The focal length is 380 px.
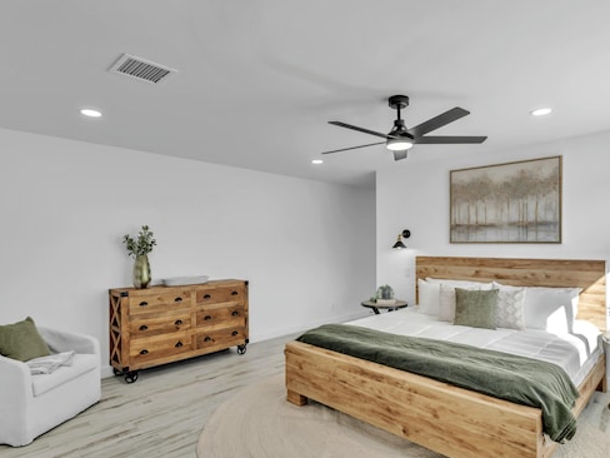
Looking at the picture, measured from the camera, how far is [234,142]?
407 cm

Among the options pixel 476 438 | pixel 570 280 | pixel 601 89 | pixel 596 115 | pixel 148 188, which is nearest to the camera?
pixel 476 438

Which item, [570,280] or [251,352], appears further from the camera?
[251,352]

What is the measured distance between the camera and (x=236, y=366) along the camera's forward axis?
14.6 feet

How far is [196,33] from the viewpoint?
200 centimetres

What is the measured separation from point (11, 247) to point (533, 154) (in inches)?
211

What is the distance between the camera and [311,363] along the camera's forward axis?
123 inches

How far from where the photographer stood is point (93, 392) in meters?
3.42

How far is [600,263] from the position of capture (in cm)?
354

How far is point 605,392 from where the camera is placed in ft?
11.0

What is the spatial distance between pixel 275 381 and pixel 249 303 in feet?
5.76

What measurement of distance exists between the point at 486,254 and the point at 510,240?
1.04ft

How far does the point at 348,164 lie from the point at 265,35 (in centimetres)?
318

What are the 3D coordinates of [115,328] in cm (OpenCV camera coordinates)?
(-201, 107, 415)

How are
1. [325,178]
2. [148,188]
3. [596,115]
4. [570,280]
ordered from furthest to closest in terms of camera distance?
[325,178]
[148,188]
[570,280]
[596,115]

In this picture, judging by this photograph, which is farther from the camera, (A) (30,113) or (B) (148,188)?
(B) (148,188)

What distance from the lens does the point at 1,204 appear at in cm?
373

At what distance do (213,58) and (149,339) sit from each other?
122 inches

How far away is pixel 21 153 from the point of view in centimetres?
384

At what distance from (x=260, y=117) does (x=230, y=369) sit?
2.81 meters

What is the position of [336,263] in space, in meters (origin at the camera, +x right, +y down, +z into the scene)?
(0.59, 0.63, 6.80)

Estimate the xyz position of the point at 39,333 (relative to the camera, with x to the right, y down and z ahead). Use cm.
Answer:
(-238, 94, 352)

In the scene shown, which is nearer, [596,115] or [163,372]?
[596,115]
